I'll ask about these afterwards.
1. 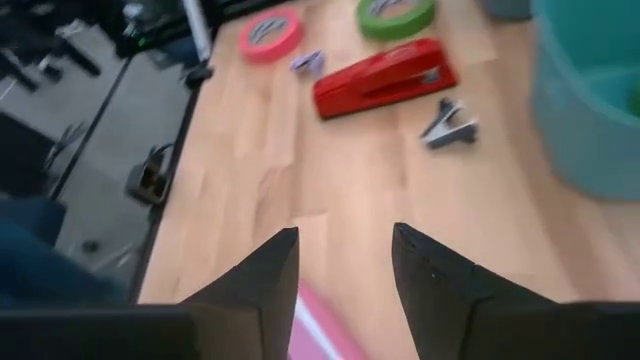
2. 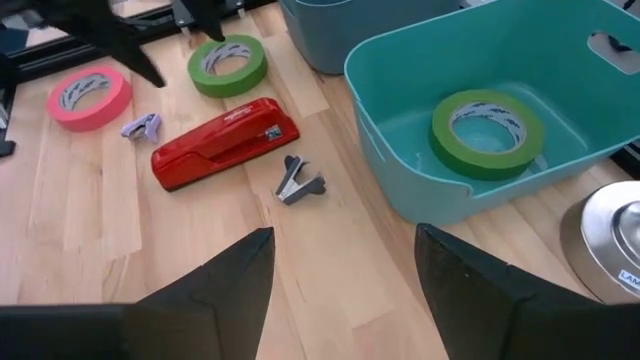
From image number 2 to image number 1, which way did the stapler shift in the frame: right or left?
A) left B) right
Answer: B)
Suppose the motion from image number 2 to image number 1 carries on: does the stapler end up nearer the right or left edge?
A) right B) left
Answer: A)
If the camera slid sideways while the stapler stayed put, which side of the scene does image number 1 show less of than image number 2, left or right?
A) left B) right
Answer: B)
